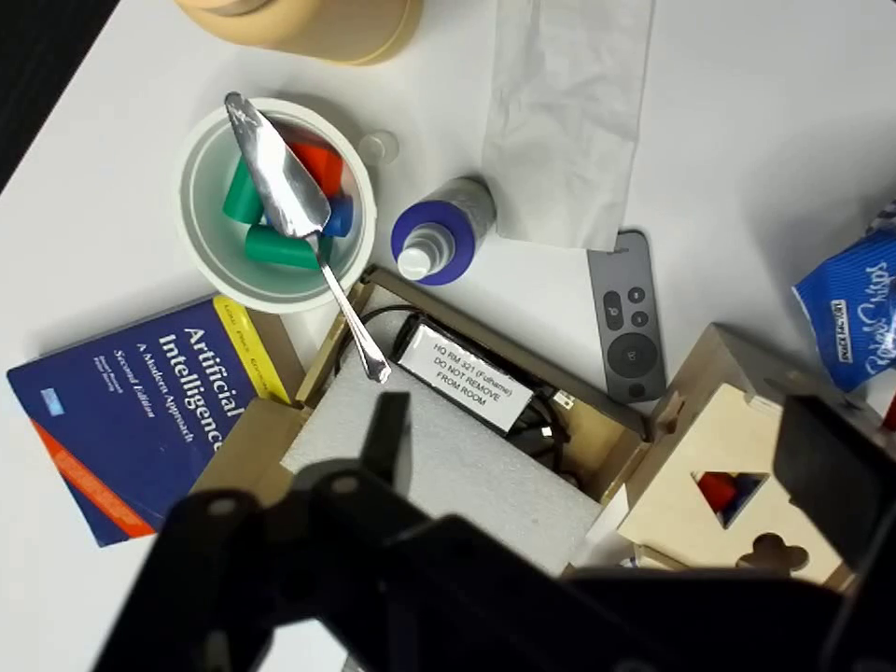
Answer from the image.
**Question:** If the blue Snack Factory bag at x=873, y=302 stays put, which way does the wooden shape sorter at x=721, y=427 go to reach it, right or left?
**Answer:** right

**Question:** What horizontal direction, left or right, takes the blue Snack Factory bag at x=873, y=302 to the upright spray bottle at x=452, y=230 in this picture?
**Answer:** left

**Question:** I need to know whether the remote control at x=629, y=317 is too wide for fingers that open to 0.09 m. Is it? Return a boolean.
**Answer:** False

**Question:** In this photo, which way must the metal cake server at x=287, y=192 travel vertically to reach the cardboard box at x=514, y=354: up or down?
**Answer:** down

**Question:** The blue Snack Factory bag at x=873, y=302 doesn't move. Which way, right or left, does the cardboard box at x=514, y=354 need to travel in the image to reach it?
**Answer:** right

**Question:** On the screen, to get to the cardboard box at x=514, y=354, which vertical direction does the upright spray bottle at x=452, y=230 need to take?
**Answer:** down

